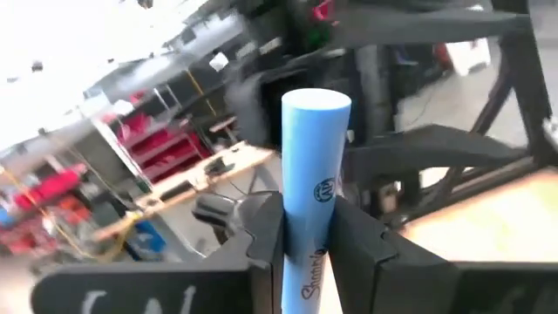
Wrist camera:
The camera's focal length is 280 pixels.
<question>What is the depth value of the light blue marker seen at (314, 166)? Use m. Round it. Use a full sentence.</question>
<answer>From where the picture was taken, the light blue marker seen at (314, 166) is about 0.08 meters away.</answer>
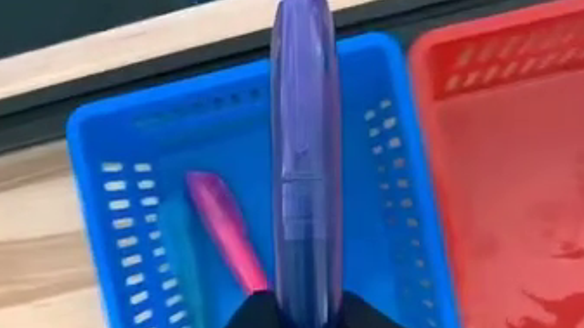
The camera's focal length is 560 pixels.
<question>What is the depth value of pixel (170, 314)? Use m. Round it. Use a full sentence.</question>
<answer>From where the picture was taken, pixel (170, 314) is about 0.22 meters away.</answer>
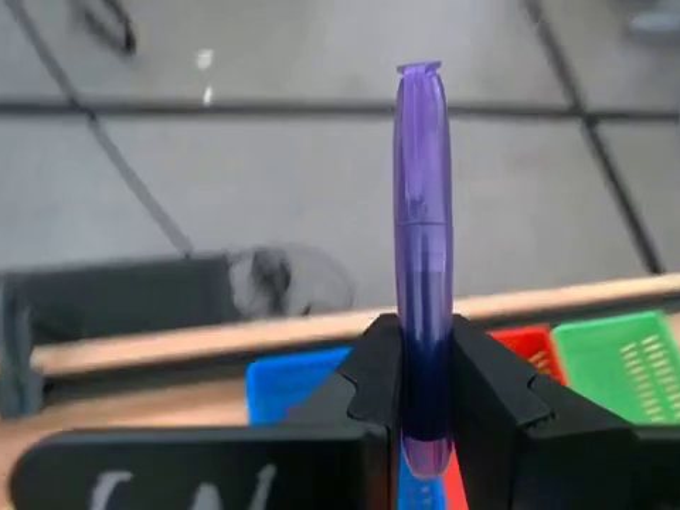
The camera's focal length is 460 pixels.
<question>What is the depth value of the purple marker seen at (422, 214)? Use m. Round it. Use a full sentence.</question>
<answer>From where the picture was taken, the purple marker seen at (422, 214) is about 0.09 meters away.</answer>
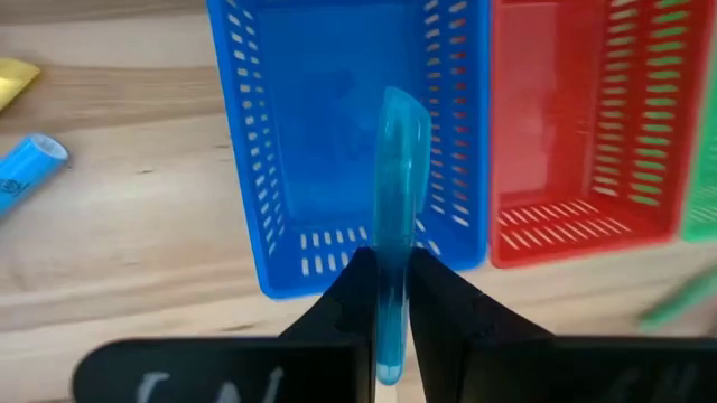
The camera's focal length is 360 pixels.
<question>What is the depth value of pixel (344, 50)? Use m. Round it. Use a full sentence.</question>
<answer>From where the picture was taken, pixel (344, 50) is about 0.20 meters away.</answer>
